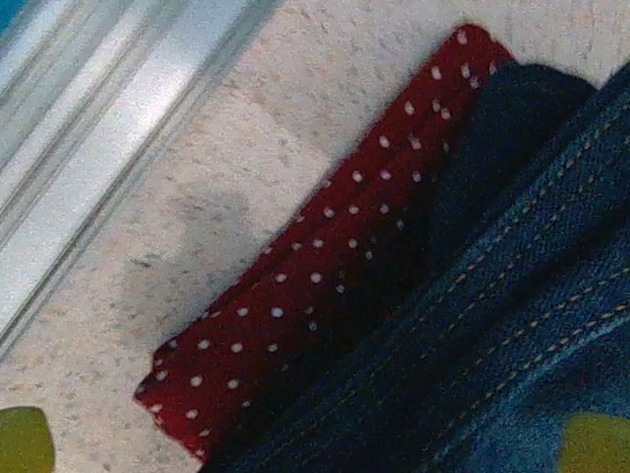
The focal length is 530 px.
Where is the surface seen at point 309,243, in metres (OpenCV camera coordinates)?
(-0.002, 0.003, 0.204)

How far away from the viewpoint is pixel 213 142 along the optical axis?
0.208 meters

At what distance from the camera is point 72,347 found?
7.89 inches

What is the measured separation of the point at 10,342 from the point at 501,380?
177mm

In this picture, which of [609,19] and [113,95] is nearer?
[113,95]

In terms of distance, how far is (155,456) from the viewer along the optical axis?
208 mm

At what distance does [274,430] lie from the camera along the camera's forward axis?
0.146 meters

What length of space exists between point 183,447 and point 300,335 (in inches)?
2.36

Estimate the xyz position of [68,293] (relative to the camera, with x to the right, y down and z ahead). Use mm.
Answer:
(-96, 22, 200)

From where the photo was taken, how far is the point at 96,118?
20.3 centimetres

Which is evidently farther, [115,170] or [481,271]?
[115,170]

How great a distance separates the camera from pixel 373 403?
0.140 metres

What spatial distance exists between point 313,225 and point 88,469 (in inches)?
5.19

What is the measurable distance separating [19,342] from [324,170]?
0.137 m

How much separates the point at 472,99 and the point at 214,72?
105 millimetres

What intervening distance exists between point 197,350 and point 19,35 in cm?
14.1

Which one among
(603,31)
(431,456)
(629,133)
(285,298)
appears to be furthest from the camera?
(603,31)

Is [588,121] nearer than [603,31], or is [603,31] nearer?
[588,121]

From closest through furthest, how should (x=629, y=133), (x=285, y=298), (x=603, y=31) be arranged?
(x=629, y=133) < (x=285, y=298) < (x=603, y=31)

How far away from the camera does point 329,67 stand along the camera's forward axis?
215 millimetres

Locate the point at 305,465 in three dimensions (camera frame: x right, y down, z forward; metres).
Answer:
(-0.003, 0.061, 0.138)

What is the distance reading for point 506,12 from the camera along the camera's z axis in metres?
0.229

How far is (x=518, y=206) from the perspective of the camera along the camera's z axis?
149 millimetres
